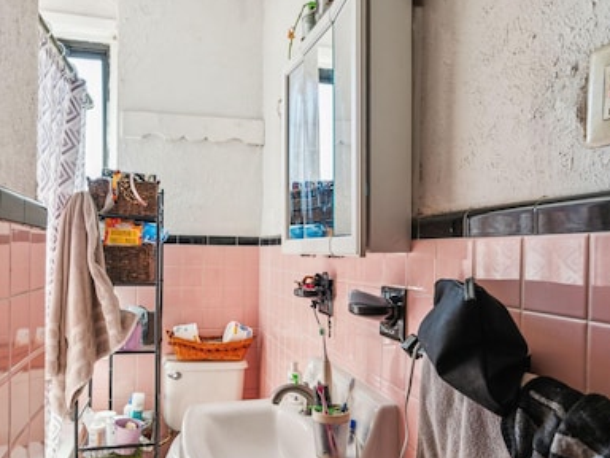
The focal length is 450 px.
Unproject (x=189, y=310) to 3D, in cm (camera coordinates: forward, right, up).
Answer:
(230, -61, -43)

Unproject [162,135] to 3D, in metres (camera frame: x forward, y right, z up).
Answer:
(2.32, -0.74, 0.47)

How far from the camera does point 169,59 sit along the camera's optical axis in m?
2.38

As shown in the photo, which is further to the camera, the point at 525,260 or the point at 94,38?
the point at 94,38

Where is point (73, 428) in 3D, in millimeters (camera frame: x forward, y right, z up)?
(1924, -1048, -904)

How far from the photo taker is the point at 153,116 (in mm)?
2299

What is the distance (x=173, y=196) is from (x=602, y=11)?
6.66 ft

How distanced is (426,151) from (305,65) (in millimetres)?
588

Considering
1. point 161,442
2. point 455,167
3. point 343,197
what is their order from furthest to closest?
point 161,442 → point 343,197 → point 455,167

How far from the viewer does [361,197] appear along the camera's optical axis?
3.19ft

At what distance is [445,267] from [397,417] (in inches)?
15.7

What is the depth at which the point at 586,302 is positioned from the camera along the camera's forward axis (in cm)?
61

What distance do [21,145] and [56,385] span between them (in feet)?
3.39

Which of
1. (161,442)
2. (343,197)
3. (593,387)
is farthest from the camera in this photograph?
(161,442)

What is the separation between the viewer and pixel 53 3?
239 centimetres

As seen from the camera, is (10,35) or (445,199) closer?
(10,35)

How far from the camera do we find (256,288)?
2408mm

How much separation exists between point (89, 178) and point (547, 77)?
5.73 feet

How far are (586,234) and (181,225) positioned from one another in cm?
202

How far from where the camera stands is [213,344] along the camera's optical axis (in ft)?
6.79

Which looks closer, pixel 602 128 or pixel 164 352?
pixel 602 128

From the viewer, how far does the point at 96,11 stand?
2474mm

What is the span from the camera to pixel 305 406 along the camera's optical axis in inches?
52.3
